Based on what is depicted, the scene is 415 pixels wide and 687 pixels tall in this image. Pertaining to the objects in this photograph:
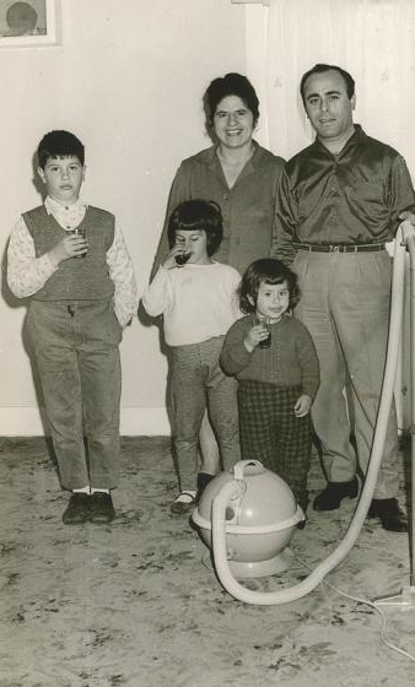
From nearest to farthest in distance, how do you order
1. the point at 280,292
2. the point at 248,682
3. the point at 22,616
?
the point at 248,682, the point at 22,616, the point at 280,292

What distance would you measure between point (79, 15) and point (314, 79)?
5.23 ft

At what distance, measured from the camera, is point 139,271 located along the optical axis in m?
4.55

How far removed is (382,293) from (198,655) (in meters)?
1.41

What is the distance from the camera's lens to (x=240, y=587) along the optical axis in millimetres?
2665

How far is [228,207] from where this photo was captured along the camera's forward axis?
3513 mm

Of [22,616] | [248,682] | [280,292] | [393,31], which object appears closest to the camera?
[248,682]

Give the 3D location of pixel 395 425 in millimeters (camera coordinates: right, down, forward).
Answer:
(645, 280, 3348)

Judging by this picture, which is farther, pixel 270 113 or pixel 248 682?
pixel 270 113

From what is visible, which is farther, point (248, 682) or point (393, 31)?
point (393, 31)

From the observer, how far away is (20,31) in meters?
4.37

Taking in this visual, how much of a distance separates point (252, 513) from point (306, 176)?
3.87ft

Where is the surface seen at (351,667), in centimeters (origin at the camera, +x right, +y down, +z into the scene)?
(35, 79, 237)

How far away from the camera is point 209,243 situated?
3.41 metres

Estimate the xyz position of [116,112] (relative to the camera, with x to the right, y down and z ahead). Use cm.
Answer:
(-41, -104, 444)

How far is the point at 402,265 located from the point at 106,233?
1063 millimetres

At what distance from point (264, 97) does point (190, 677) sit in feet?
8.81

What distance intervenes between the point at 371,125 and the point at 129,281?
150cm

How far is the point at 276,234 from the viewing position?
335 cm

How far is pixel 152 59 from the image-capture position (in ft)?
14.4

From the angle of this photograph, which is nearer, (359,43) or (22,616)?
(22,616)

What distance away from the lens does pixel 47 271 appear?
10.6 ft

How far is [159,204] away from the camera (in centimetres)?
450
